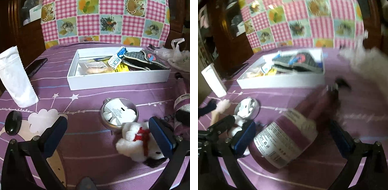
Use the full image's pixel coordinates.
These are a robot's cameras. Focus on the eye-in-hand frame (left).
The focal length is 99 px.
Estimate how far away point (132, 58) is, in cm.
22.1
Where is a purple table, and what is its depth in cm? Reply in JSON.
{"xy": [89, 96], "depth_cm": 21.0}
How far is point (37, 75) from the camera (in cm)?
28.2
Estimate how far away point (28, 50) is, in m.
0.51
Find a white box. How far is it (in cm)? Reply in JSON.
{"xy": [118, 80], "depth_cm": 22.4}
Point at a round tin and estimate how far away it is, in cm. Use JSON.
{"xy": [119, 114], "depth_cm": 15.2}
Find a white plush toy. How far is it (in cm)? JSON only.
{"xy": [136, 141], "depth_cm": 10.2}
